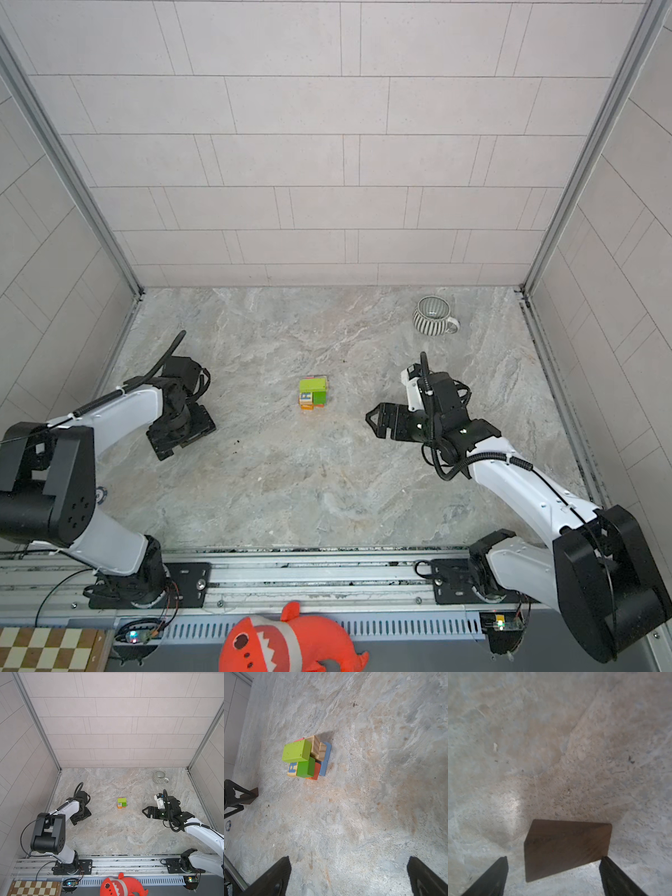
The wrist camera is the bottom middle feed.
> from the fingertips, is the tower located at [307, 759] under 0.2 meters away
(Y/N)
Y
